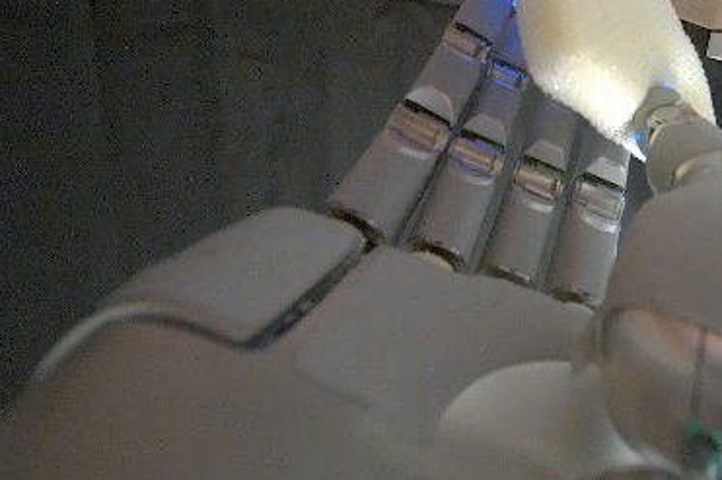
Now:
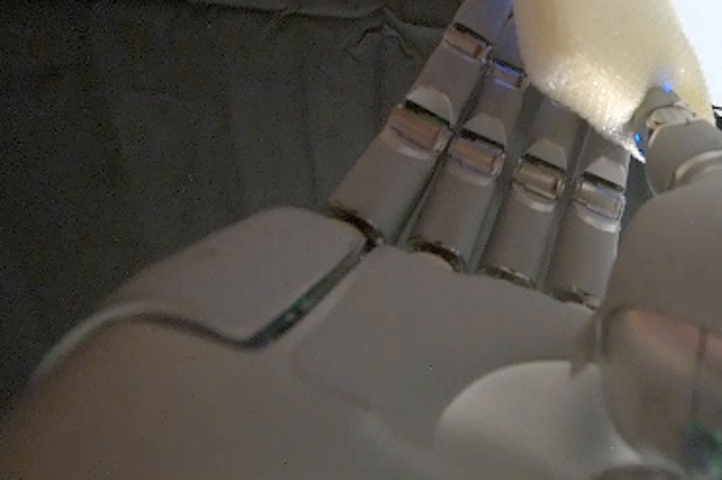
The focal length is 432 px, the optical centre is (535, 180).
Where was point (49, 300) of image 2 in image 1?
[141, 256]
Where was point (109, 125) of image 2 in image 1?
[217, 89]
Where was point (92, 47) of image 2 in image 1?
[211, 10]
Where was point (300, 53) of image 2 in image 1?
[401, 36]
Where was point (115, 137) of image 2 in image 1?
[220, 101]
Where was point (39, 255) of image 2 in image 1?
[139, 210]
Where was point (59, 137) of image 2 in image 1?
[171, 95]
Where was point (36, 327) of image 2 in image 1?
[126, 281]
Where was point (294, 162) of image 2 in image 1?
hidden
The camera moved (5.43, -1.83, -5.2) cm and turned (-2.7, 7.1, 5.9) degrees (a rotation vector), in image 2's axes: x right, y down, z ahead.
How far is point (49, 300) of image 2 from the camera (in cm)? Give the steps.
In image 1: (141, 256)
Lens distortion: small, but non-square pixels can throw off triangulation
Depth by eye ≈ 48.3 cm
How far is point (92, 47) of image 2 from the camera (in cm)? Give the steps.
In image 1: (211, 10)
Lens distortion: small, but non-square pixels can throw off triangulation
Depth by eye ≈ 45.4 cm
